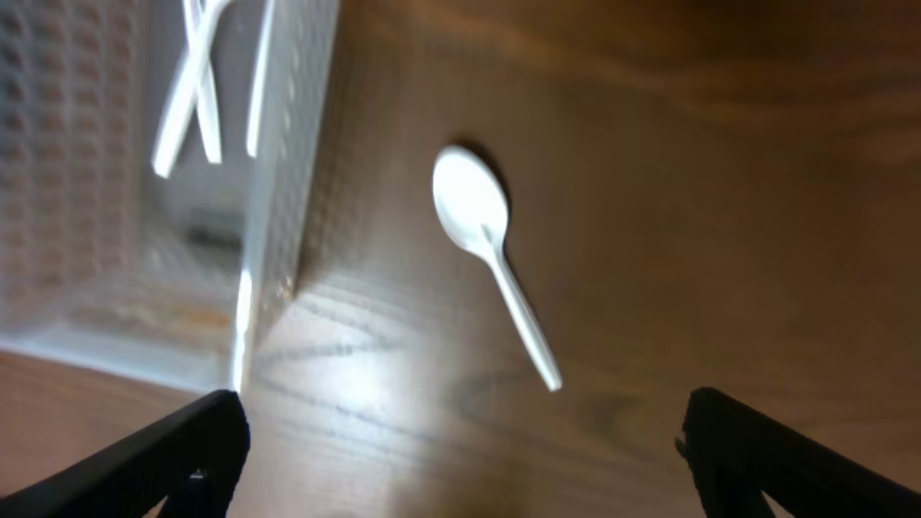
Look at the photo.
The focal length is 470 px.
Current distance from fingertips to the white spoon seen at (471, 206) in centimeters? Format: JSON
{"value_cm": 19.6}

